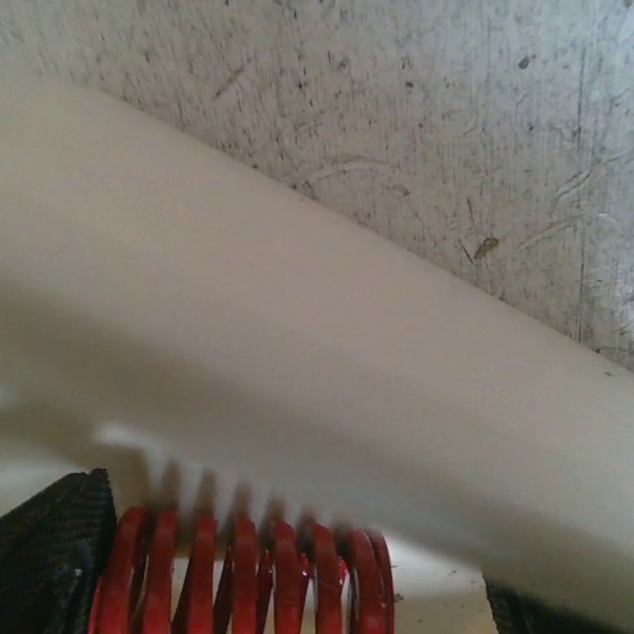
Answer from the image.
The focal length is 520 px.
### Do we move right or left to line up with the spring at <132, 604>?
left

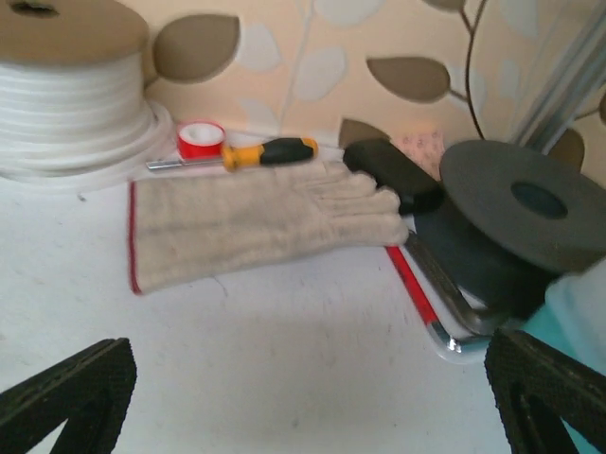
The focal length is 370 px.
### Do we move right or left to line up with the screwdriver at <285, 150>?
left

